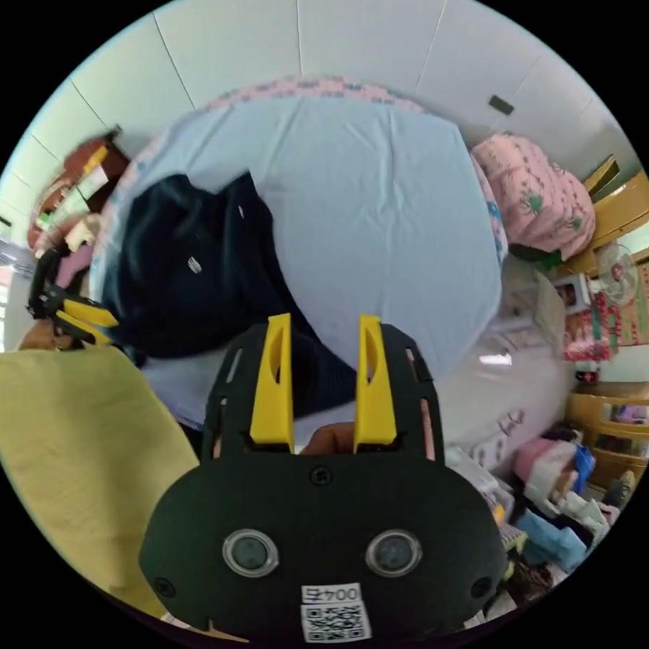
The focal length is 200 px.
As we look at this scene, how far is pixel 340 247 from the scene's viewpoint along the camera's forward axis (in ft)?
1.277

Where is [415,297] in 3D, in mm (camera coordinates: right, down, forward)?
(195, -58, 392)

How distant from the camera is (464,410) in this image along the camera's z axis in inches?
48.14

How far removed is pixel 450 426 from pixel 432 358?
4.289ft

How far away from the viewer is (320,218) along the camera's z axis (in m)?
0.392

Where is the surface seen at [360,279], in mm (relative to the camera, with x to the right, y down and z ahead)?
(73, -92, 387)

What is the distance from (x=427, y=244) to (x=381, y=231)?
0.368ft

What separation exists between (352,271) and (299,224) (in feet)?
0.503

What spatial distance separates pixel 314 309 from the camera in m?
0.372

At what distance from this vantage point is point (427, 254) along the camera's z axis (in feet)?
1.293

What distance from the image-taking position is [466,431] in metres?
1.205

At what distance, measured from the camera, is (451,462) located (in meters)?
1.066

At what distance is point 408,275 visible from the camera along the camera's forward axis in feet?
1.288

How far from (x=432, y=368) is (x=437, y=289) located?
0.573 feet

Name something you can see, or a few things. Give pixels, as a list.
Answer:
- sheet (381,214)
